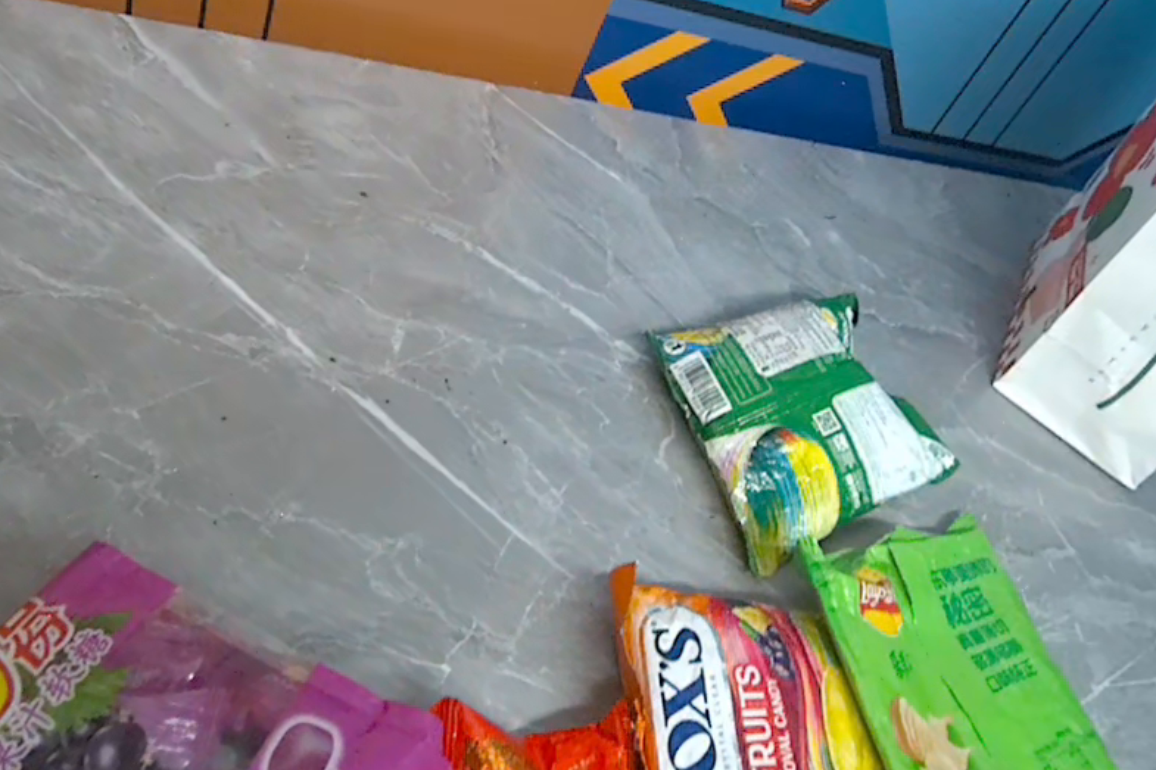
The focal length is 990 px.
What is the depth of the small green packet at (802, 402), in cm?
50.4
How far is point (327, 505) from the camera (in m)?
0.41
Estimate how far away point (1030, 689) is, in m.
0.49
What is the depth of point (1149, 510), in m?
0.66
